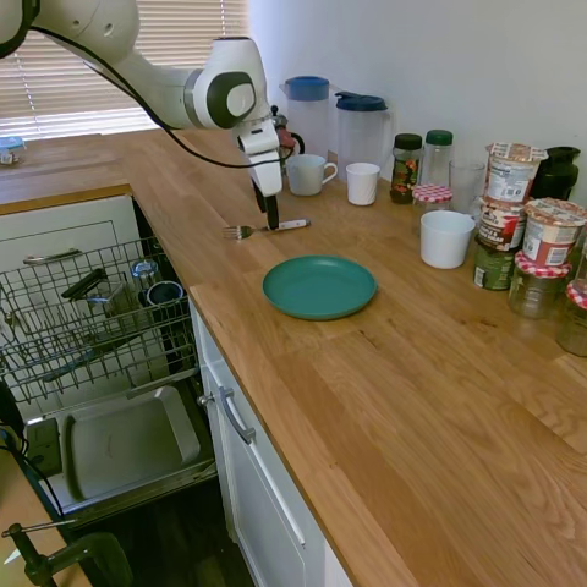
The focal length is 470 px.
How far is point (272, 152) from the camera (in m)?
0.845
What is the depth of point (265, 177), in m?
0.850
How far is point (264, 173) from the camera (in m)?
0.846
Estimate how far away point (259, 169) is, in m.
0.841
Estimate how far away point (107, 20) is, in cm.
54.8
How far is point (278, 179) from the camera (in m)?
0.859
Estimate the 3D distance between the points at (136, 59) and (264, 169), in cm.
25.8
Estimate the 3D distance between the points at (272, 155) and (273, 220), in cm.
14.9
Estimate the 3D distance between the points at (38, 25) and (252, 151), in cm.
36.4
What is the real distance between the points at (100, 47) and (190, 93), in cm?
18.8
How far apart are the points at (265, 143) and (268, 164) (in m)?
0.035
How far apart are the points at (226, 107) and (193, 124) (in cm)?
7.0
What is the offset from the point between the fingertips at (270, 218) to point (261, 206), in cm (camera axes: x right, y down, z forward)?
-2.3, -3.0, 2.2
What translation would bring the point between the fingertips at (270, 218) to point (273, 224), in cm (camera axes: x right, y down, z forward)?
0.9, 1.9, -4.5
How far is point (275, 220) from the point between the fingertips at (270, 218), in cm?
5.3
